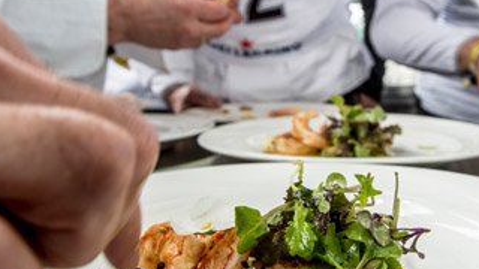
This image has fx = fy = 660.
Operator: In the real world, how long is the plated salad greens in background @ (339, 133)?
Robot: about 123 millimeters
Operator: Please tell me the depth of the plated salad greens in background @ (339, 133) as seen from the camera.
Robot: about 605 millimeters
